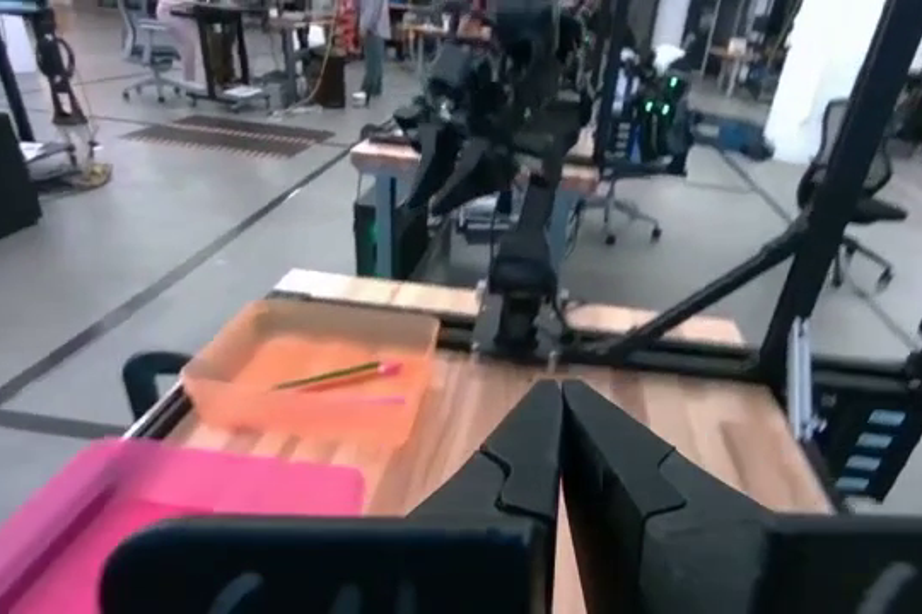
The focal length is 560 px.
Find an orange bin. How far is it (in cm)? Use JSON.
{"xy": [292, 340], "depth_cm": 77.3}
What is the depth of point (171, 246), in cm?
285.0
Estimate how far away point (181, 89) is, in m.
5.066
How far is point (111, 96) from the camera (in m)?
5.072
